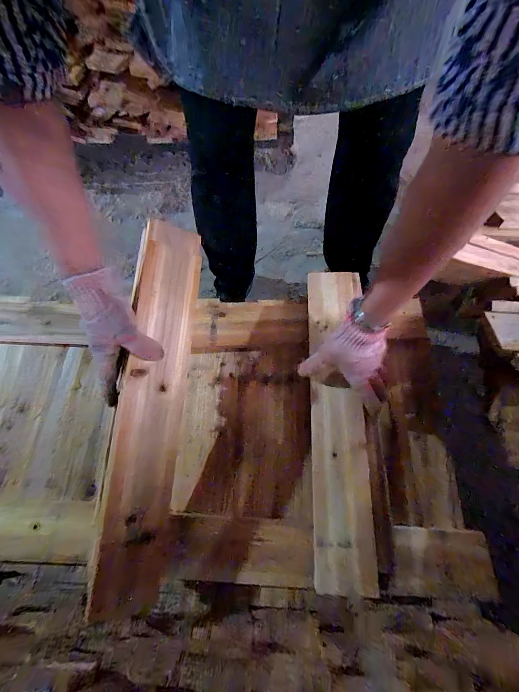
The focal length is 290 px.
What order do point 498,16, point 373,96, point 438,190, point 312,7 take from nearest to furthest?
point 498,16, point 438,190, point 312,7, point 373,96

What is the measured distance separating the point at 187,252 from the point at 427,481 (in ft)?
1.783

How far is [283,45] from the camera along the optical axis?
0.382 metres

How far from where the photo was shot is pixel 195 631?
376 millimetres

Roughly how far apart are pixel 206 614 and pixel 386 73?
2.531 feet

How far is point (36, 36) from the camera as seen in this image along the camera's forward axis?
229 millimetres

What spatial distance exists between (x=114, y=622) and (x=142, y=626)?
3.5cm

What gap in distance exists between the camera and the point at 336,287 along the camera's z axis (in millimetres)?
541

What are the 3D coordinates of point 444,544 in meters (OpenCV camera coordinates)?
(0.282, 0.303, 0.438)

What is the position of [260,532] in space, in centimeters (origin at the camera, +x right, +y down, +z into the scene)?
(0.1, 29.5, 45.2)

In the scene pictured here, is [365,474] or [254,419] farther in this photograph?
[254,419]

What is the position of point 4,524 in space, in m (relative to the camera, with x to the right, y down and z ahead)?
(-0.397, 0.278, 0.446)

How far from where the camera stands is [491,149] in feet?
0.734

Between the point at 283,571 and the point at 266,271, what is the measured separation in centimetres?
76.0

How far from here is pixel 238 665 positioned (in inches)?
14.26

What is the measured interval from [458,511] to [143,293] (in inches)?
23.24

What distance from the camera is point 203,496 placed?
1.543 feet

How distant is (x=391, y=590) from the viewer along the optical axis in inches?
15.89

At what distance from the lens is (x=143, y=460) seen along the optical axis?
1.255ft

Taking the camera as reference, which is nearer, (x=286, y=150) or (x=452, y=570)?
(x=452, y=570)

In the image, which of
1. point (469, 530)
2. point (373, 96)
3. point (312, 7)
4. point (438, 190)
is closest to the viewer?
point (438, 190)

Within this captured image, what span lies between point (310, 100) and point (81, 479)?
698 mm
